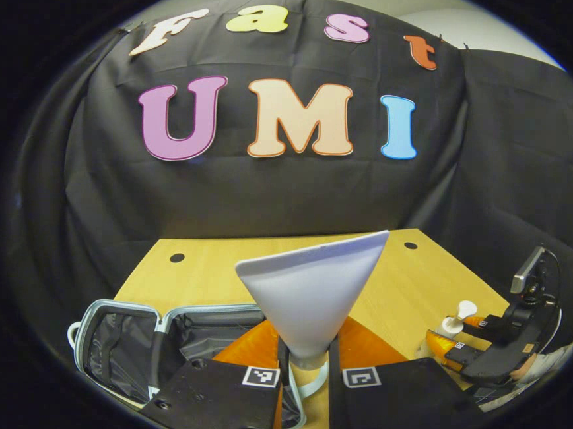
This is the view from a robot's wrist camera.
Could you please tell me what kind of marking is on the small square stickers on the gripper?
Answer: Black-and-white square marker patterns
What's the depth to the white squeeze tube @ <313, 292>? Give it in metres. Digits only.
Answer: 0.077
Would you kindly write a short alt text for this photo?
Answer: A gripper holds a white tapered object above a table with an open case, in front of a dark curtain with colourful letters.
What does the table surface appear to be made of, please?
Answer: Light wood or wood-effect board
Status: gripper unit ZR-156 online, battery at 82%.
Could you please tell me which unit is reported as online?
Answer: ZR-156
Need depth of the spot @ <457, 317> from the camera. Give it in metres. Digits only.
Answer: 0.208
